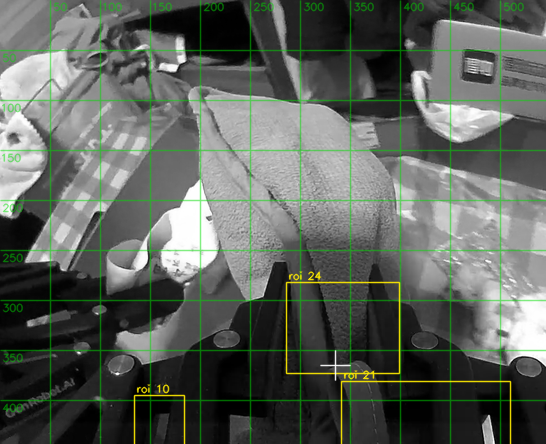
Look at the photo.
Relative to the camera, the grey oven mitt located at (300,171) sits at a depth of 125 mm.
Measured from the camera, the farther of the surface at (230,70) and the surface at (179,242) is the surface at (230,70).
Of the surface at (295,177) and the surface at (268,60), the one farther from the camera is the surface at (268,60).
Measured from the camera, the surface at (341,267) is 105 mm away.
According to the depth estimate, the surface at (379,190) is 130 mm from the camera.
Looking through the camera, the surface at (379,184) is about 131 mm away.
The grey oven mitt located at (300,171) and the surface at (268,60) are 792 mm apart.
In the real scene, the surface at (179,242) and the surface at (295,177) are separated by 71 mm, point to point.
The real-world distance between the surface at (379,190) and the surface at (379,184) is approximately 3 mm.
